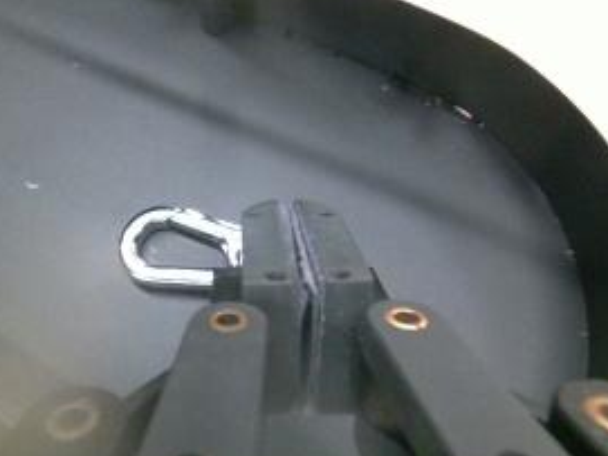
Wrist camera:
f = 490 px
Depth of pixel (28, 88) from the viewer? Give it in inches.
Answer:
It's 6.3 in away.
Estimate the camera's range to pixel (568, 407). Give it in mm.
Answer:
Close to 60 mm.
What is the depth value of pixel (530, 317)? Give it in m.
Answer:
It's roughly 0.140 m from the lens.
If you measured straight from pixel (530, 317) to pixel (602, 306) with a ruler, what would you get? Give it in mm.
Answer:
~17 mm
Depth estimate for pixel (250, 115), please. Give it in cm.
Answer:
Pixel (250, 115) sits about 16.0 cm away.
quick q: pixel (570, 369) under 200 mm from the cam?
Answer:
Yes
